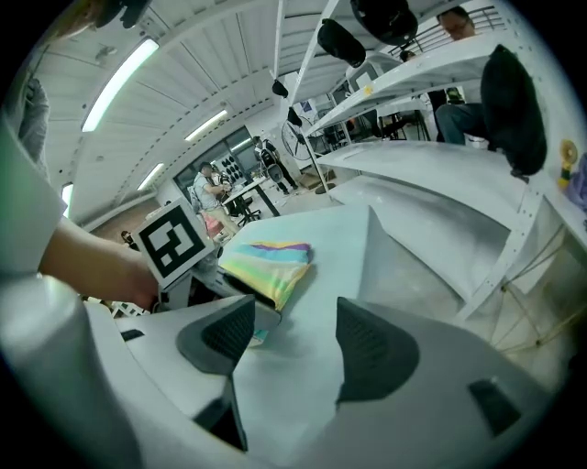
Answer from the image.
Please tell me the depth of the point at (242, 165) as seen from the camera.
Around 4.55 m.
How far does the camera sit from the point at (293, 171)?
Around 4.36 m.
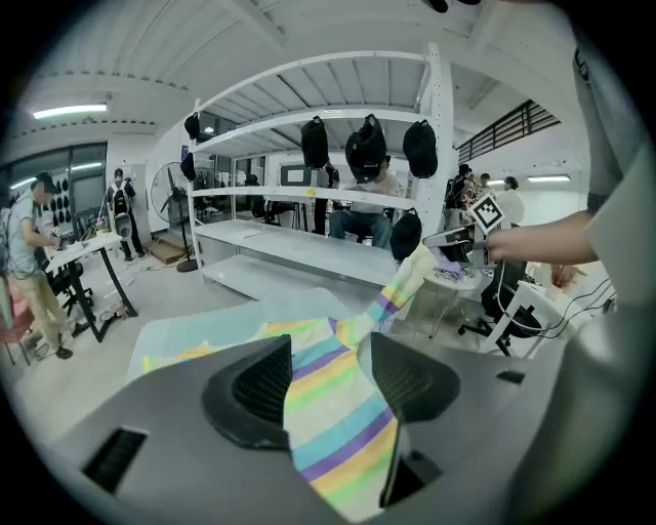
Please tell me the depth of the point at (278, 284) as seen from the camera.
Around 1.43 m.
How far does the camera sit from the point at (448, 160)?
Around 0.81 m.
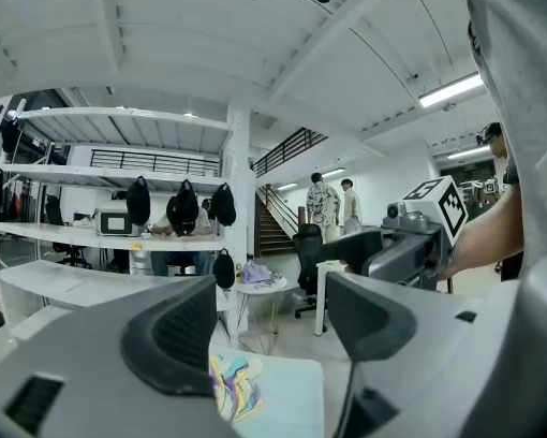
Please tell me the depth of the point at (380, 160) as seen from the camera.
Around 3.43 m.
How far does the camera sit from the point at (226, 64)?
Around 1.28 m.
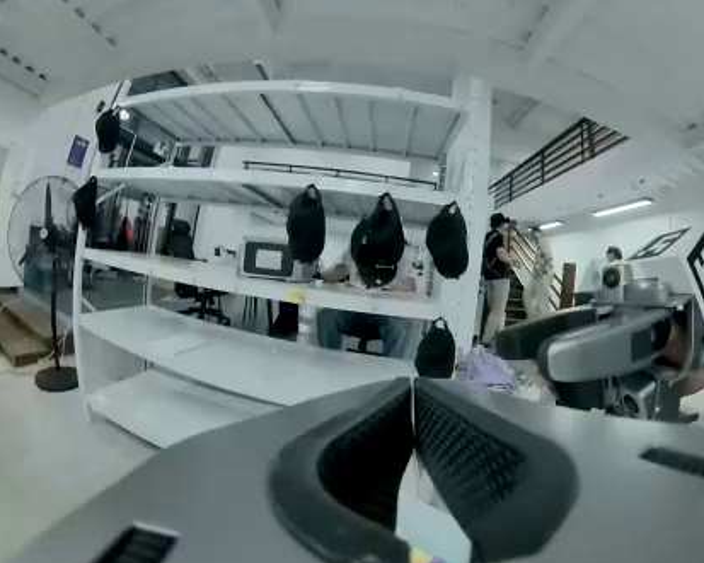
Please tell me the depth of the point at (258, 208) as seen from the camera.
Around 1.61 m.
How far does the camera sit from the point at (399, 355)?
Around 1.51 m.
